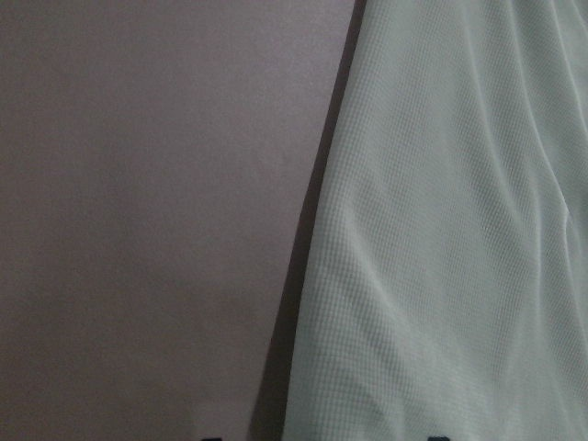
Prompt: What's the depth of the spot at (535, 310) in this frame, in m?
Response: Its depth is about 0.260 m.

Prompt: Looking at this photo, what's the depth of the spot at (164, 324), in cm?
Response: The depth is 15.0 cm.

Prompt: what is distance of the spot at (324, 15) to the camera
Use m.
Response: Depth: 0.202 m.

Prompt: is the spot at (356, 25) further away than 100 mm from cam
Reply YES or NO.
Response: YES

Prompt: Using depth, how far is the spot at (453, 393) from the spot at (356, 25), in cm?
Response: It's about 18.9 cm.

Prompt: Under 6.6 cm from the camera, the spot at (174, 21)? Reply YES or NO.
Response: NO

